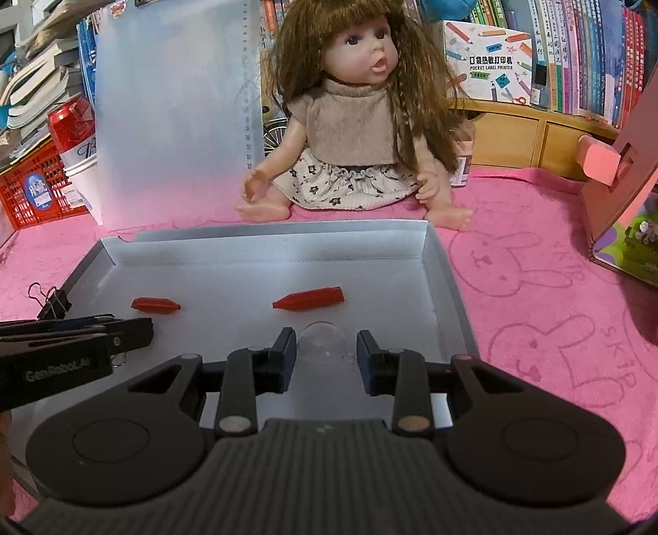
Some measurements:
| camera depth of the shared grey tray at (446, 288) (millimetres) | 170 |
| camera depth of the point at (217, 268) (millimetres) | 233 |
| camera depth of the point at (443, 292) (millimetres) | 175 |
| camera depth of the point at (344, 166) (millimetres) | 294 |
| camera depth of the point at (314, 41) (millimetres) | 197 |
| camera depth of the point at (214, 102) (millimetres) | 283 |
